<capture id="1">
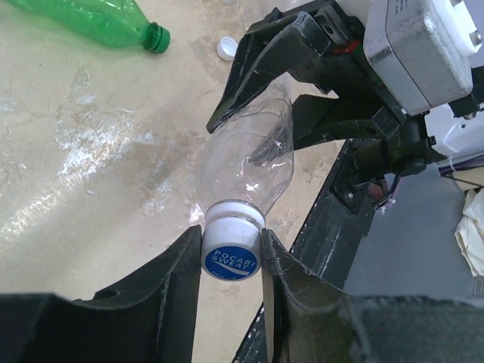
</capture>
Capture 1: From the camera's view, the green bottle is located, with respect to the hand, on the left.
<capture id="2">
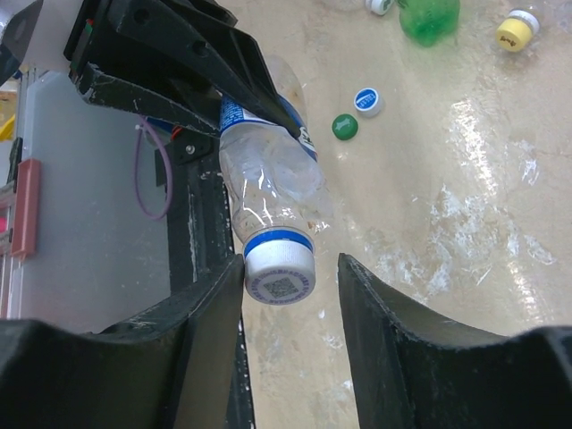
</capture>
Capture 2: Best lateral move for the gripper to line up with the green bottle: right.
